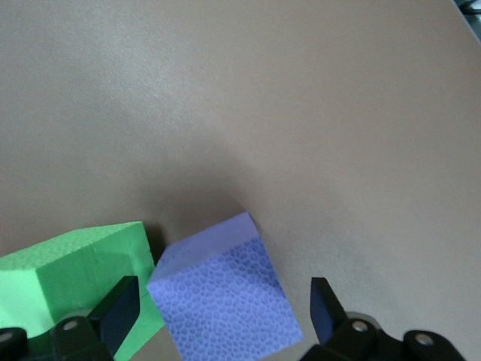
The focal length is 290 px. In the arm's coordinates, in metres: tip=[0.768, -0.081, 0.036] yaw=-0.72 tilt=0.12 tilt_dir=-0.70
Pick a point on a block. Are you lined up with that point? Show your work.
Block: at (214, 289)
Spot straight below the gripper: (224, 293)
Offset right in the picture ≈ -0.006 m
Offset up in the picture ≈ 0.012 m
Picture right, in the arm's axes = (cos(yaw), sin(yaw)) = (cos(-0.72), sin(-0.72)) = (0.752, -0.659)
Picture up, in the arm's axes = (-sin(yaw), cos(yaw)) = (0.659, 0.752)
Move = offset right * picture right + offset up * picture up = -0.006 * (0.752, -0.659) + 0.012 * (0.659, 0.752) = (0.003, 0.013) m
Goal = tip + move = (0.768, -0.081) + (0.003, 0.013) = (0.771, -0.068) m
Distance to move = sqrt(0.003^2 + 0.013^2) = 0.013 m
Lined up (within 0.02 m)? 0.013 < 0.02, so yes
